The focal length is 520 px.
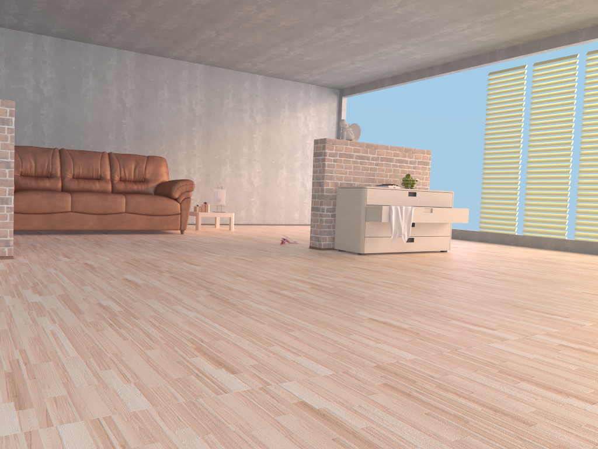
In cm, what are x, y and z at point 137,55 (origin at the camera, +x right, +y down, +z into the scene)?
(-231, -242, 742)

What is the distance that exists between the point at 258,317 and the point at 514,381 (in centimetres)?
100

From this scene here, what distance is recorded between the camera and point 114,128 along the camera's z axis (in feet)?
24.0

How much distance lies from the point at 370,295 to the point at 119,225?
3.88 meters

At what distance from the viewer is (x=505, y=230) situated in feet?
21.5

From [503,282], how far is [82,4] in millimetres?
5088

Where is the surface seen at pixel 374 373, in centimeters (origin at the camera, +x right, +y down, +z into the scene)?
(22, 42, 148)

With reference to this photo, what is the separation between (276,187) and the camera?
8.82 meters

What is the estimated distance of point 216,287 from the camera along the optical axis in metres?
2.72

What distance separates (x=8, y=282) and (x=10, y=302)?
54 cm

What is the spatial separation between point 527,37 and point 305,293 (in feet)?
16.5

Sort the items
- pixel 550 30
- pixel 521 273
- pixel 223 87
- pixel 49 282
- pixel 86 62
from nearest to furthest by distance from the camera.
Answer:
pixel 49 282 → pixel 521 273 → pixel 550 30 → pixel 86 62 → pixel 223 87

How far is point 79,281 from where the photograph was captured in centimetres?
275

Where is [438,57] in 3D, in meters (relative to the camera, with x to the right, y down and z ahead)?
(1.89, -2.27, 7.04)

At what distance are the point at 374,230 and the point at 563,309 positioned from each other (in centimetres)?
225

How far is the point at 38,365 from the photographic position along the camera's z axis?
56.4 inches

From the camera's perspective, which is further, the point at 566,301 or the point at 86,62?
the point at 86,62

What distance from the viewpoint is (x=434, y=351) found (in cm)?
172

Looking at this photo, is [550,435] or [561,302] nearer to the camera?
[550,435]

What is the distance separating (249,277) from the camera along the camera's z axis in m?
3.09

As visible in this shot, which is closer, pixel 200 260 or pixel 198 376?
pixel 198 376

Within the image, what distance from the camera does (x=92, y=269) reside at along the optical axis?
3.19 meters

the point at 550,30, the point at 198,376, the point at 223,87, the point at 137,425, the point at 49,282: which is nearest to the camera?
the point at 137,425
